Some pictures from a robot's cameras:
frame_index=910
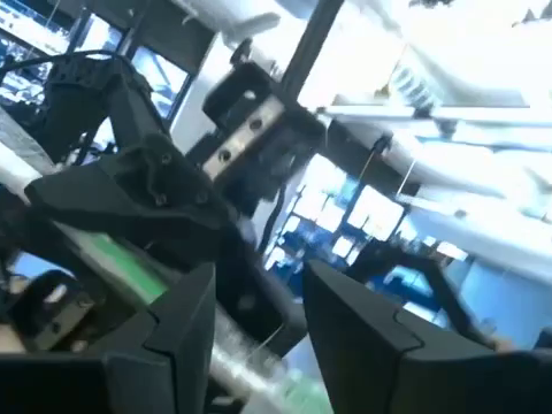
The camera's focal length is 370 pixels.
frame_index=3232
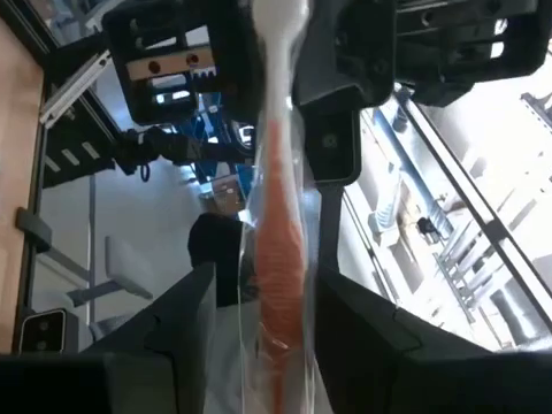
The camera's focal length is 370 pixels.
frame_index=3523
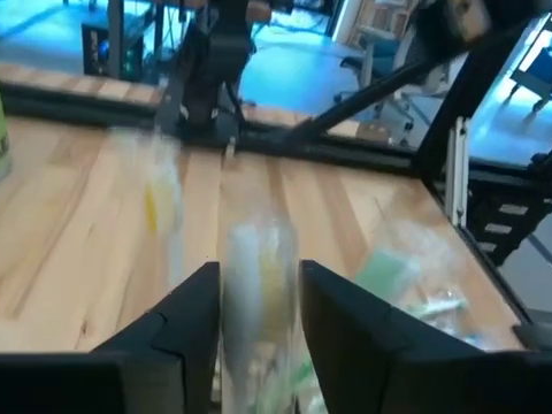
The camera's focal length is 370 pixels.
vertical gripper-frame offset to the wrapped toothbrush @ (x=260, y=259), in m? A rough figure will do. Should be 0.01 m up.
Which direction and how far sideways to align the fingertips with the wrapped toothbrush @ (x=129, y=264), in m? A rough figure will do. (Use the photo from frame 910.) Roughly 0.05 m to the left for the wrapped toothbrush @ (x=129, y=264).
